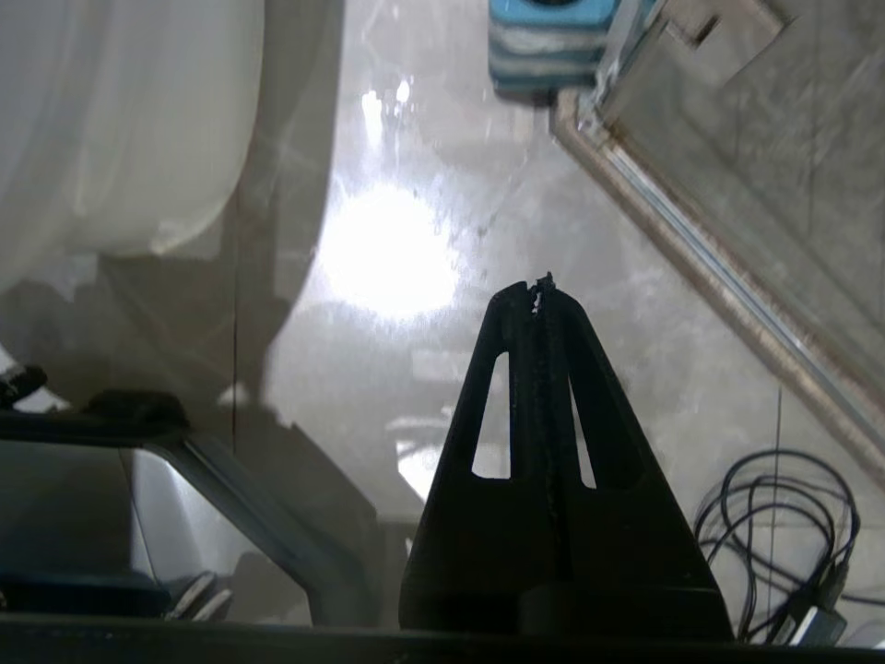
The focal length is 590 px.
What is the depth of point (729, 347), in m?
0.61
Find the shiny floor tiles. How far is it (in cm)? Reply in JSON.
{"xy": [399, 259], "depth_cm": 61.7}
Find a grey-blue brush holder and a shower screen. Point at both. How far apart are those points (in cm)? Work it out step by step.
Grey-blue brush holder: pixel (547, 50), depth ~ 49.3 cm
Shower screen: pixel (749, 303), depth ~ 57.9 cm
Gap in the image plane ~ 29.5 cm
Depth gap = 57.9 - 49.3 = 8.6 cm
Straight-line distance = sqrt(gap in the image plane**2 + depth gap**2) = sqrt(29.5**2 + 8.6**2) = 30.7 cm
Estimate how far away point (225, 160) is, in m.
0.55
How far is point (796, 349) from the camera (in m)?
0.57
